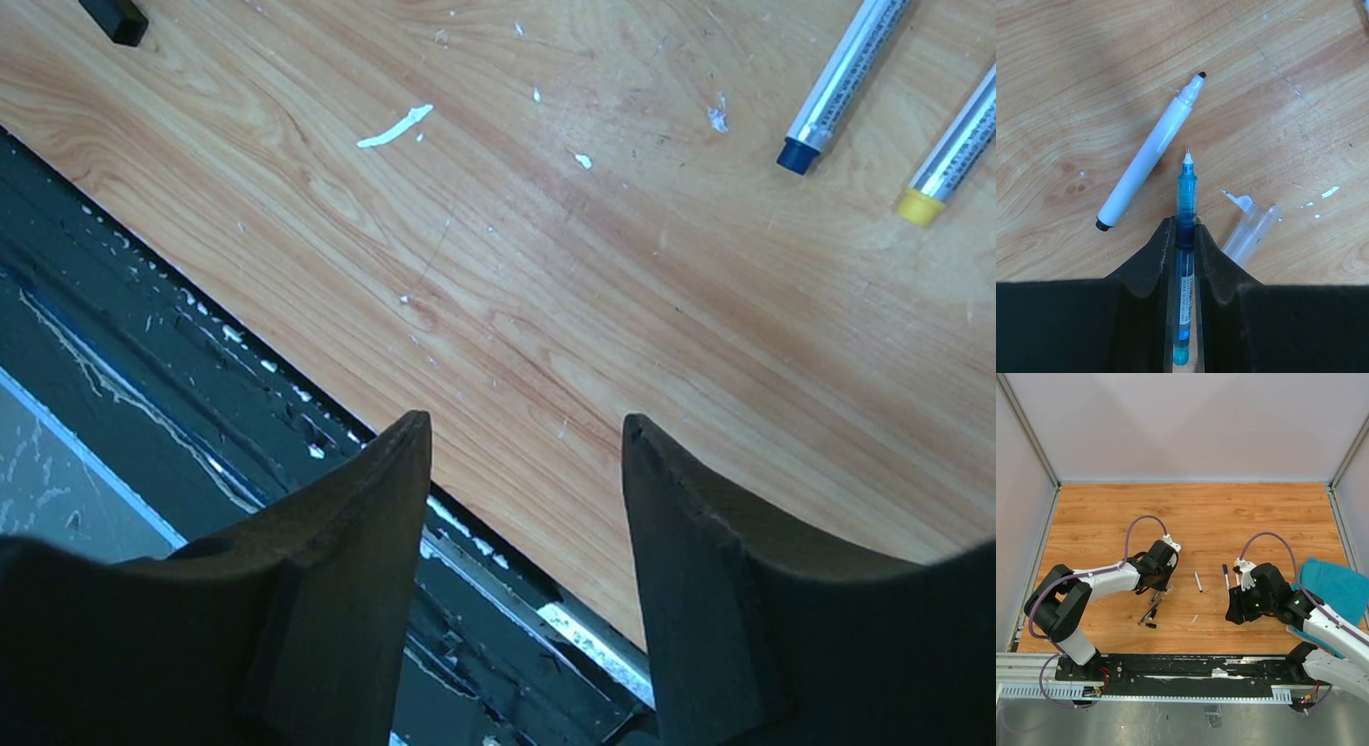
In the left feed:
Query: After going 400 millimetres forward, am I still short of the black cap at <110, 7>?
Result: No
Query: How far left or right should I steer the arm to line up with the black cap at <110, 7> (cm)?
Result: 16.0 centimetres left
